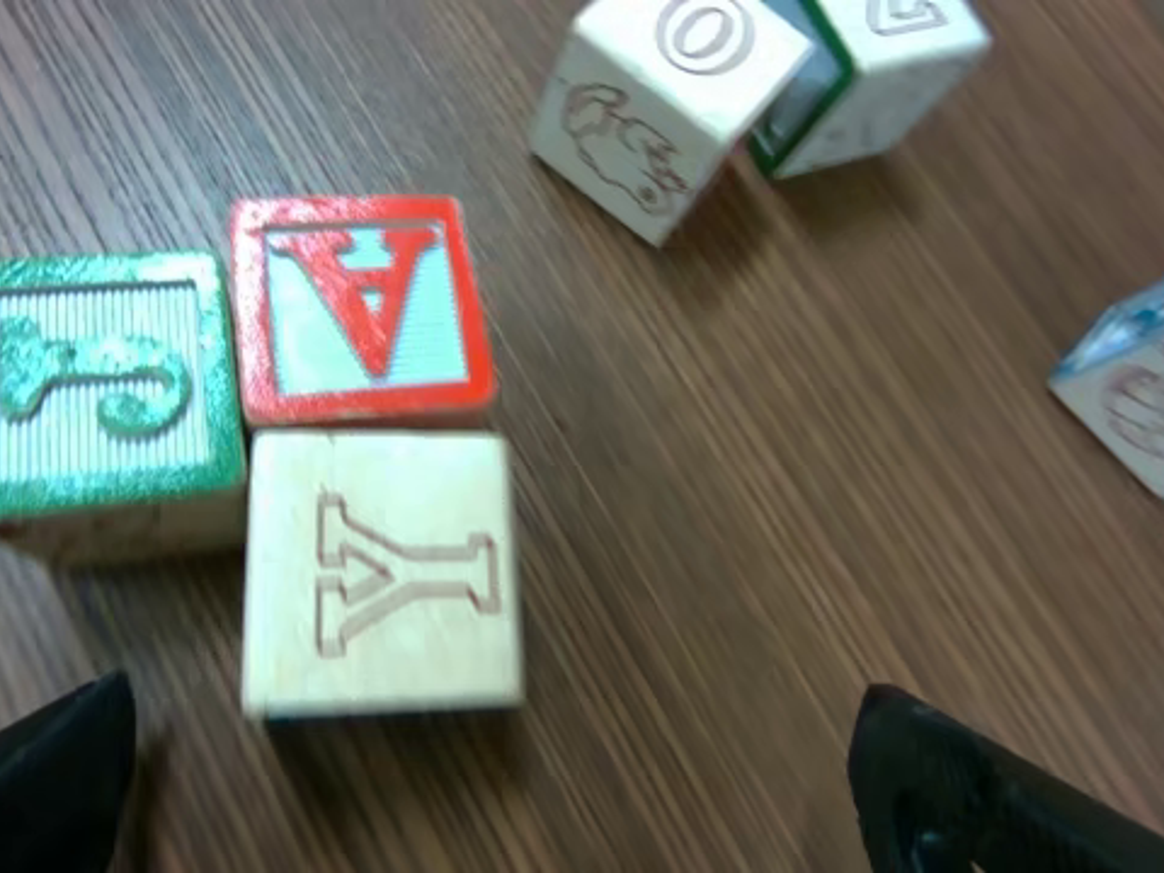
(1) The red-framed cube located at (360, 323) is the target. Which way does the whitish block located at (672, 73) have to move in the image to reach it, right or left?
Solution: left
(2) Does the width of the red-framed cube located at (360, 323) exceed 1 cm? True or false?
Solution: true
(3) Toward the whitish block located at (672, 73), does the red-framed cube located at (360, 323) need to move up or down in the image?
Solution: up
